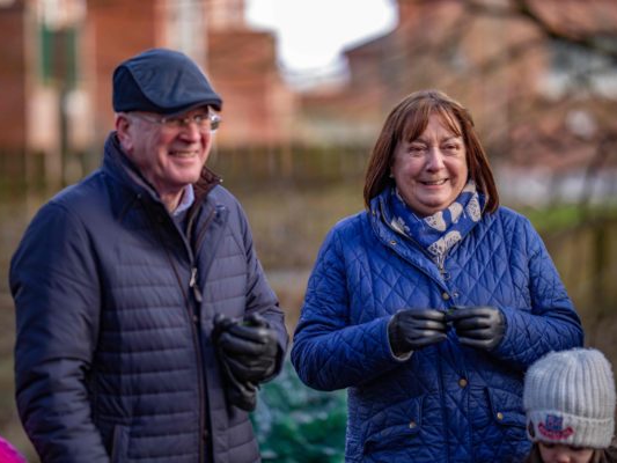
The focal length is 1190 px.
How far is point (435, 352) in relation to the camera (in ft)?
11.4

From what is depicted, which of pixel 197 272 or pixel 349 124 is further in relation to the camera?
pixel 349 124

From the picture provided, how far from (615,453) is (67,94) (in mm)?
13766

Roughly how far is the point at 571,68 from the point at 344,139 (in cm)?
371

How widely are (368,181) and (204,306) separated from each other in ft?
2.48

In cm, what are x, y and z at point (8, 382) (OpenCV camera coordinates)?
(-256, 129, 1016)

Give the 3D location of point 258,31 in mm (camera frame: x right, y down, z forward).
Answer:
(-558, -2240, 13349)

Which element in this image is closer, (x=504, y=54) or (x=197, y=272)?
(x=197, y=272)

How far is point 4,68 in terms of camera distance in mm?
15420

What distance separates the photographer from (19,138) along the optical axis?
15.6 metres

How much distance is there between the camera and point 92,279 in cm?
314

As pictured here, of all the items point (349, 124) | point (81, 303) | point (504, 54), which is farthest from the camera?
point (349, 124)

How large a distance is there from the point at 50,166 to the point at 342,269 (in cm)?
891

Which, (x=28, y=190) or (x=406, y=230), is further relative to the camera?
(x=28, y=190)

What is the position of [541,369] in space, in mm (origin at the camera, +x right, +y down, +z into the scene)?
(649, 386, 3321)

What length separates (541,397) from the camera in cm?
328

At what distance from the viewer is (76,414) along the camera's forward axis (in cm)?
306

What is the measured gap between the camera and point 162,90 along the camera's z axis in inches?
125

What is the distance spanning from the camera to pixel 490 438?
342cm

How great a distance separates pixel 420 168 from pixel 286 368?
7.30ft

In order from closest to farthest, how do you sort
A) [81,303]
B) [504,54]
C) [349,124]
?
[81,303] → [504,54] → [349,124]

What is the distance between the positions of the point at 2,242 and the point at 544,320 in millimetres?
8080

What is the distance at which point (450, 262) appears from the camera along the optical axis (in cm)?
353
